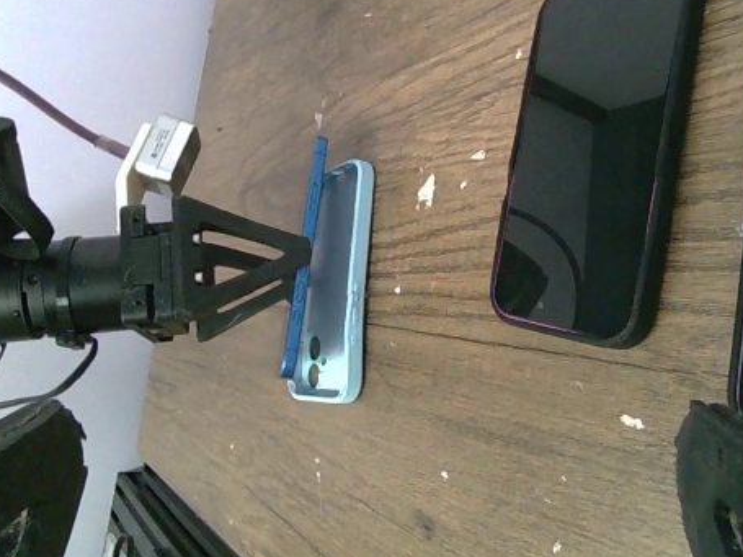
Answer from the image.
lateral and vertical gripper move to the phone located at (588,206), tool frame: 3.2 in right, then 1.2 in down
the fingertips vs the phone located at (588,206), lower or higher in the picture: lower
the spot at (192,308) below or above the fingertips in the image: above
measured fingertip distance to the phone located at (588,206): 6.9 in
